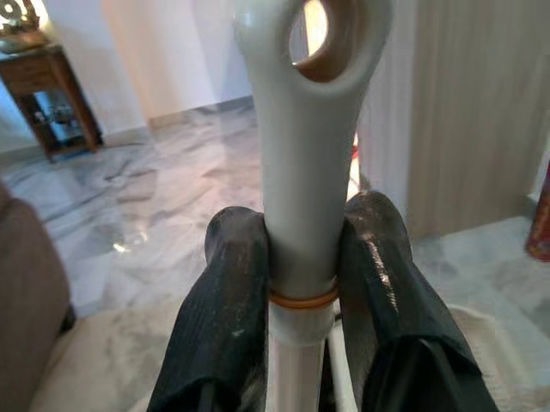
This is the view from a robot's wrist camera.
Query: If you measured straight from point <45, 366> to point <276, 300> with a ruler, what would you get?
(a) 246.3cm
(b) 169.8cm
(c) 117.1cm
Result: (c)
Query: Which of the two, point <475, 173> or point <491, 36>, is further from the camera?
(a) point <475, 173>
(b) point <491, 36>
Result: (a)
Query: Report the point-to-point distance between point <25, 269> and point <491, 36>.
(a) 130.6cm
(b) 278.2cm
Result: (a)
